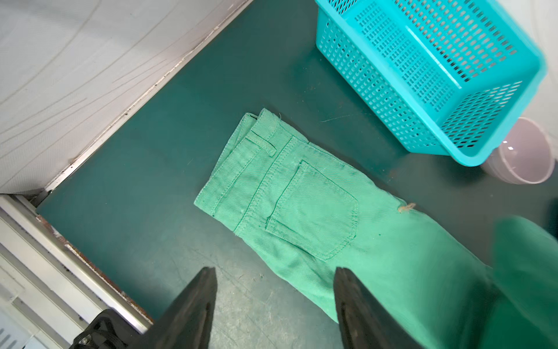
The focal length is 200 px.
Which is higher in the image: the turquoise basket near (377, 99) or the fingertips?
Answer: the turquoise basket near (377, 99)
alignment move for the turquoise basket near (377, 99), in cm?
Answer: right by 17.1, up by 4.0
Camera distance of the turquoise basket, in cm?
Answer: 33.4
